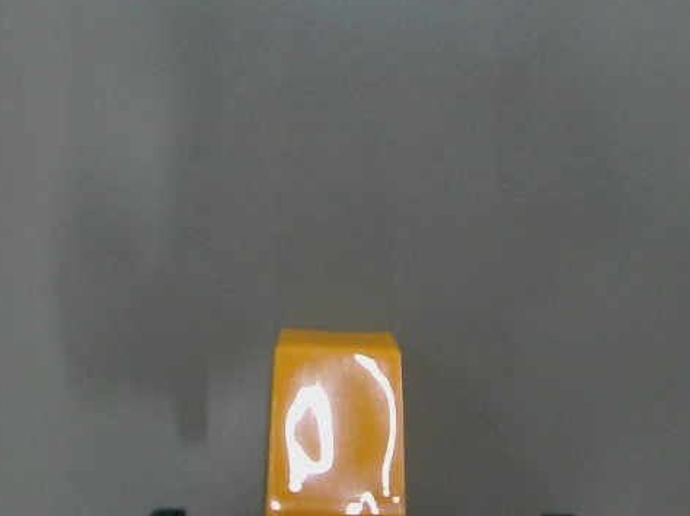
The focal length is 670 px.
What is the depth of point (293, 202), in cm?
18.6
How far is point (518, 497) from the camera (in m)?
0.18
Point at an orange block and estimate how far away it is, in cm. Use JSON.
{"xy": [338, 419], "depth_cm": 15.6}
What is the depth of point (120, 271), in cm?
18.6
